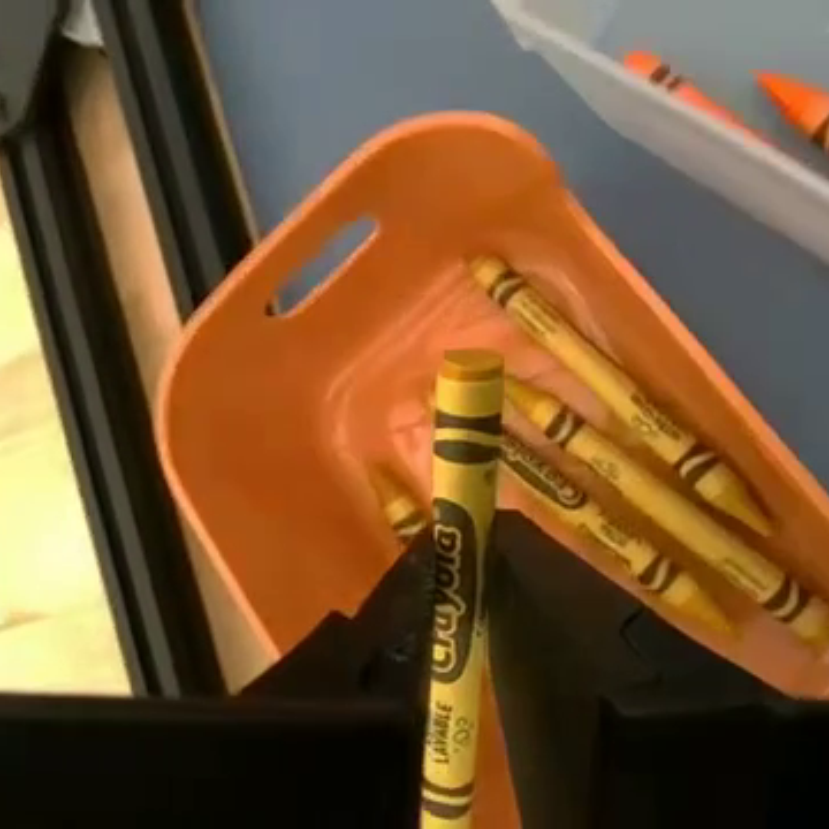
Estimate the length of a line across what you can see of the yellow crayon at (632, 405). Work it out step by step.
Actual span ≈ 9.3 cm
Edges: (474, 260), (770, 531)
Span in pixels = √((770 - 474)² + (531 - 260)²) = 401 px
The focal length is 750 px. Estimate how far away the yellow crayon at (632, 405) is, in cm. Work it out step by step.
Distance = focal length · actual span / span in pixels = 750 · 9.3 / 401 = 17.4 cm
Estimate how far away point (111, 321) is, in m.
0.241
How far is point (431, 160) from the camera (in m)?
0.148
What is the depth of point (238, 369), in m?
0.178
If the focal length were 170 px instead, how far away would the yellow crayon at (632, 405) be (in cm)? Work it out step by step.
Distance = focal length · actual span / span in pixels = 170 · 9.3 / 401 = 3.9 cm
